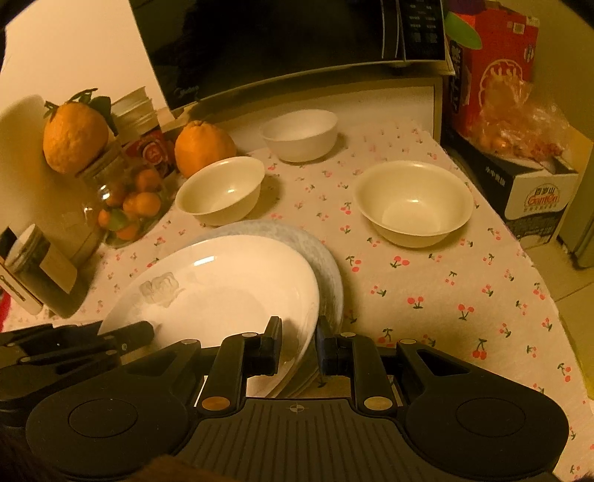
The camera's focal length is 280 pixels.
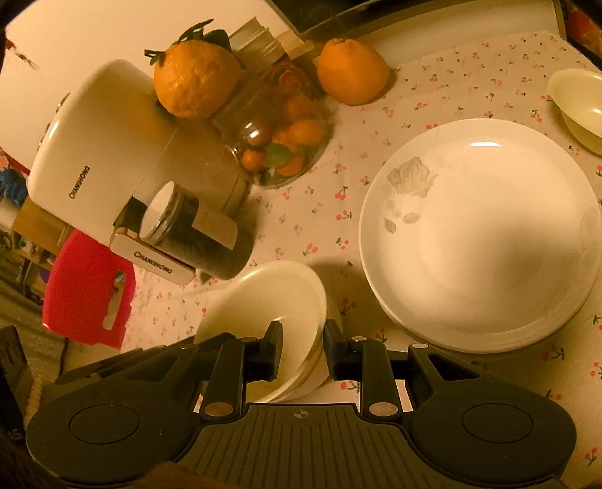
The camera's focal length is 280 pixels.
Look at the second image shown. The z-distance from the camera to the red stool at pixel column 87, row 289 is 55.3 cm.
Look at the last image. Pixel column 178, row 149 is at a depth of 29.6 cm.
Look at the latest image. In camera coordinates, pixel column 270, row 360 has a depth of 9.6 cm.
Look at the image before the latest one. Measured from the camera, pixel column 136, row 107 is 32.6 cm away.
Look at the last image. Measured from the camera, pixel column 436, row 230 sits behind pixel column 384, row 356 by 10.6 cm.
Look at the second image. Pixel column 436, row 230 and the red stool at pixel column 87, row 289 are 74.0 cm apart.
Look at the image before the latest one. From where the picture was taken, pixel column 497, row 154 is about 44.0 cm away.
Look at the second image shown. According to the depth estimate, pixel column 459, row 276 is 17.2 cm from the camera.
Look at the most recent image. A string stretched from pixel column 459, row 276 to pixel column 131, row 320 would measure 68.2 cm.
